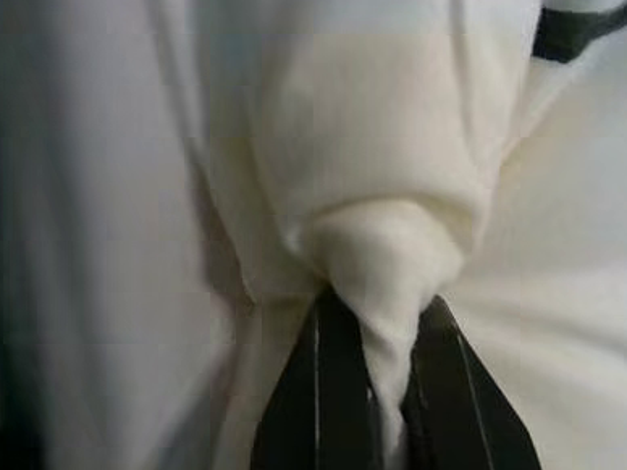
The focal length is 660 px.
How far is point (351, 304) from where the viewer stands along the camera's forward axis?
0.266 feet

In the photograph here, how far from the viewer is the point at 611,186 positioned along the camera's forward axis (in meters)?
0.112

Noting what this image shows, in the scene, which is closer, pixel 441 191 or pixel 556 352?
pixel 441 191

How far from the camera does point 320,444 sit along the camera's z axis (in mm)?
71

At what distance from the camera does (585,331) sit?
0.108 metres

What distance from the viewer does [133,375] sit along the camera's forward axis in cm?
10.5

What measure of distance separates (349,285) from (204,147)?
3.5 cm

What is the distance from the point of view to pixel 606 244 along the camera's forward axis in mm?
108

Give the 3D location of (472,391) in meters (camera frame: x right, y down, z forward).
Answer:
(0.018, 0.018, 0.077)

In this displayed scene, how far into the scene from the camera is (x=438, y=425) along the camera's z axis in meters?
0.074

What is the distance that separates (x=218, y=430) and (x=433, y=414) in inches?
1.37

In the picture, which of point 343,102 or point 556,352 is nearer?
point 343,102

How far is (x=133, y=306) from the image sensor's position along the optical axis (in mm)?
102

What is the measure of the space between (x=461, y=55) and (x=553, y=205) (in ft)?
0.126

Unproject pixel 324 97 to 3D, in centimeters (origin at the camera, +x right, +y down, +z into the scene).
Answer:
(0.1, -1.8, 8.7)

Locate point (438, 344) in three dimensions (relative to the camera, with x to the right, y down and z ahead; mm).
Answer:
(15, 13, 78)

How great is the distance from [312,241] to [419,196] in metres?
0.016

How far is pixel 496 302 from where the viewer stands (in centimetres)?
10.4

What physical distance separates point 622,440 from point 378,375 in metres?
0.056

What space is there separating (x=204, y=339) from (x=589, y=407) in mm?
62
